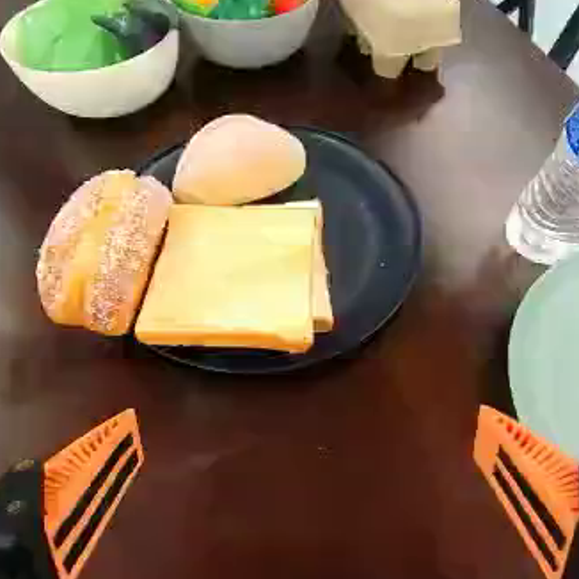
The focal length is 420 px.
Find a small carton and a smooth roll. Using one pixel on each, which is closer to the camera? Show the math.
Small carton: pixel (400, 9), depth ~ 41.4 cm
Smooth roll: pixel (238, 158), depth ~ 32.5 cm
Compare the depths: 32.5 < 41.4
Answer: smooth roll
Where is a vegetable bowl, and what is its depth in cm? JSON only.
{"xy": [256, 38], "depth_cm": 42.3}
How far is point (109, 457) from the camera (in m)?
0.154
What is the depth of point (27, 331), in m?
0.303
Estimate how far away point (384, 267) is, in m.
0.324
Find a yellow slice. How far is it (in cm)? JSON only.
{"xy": [231, 269], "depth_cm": 28.2}
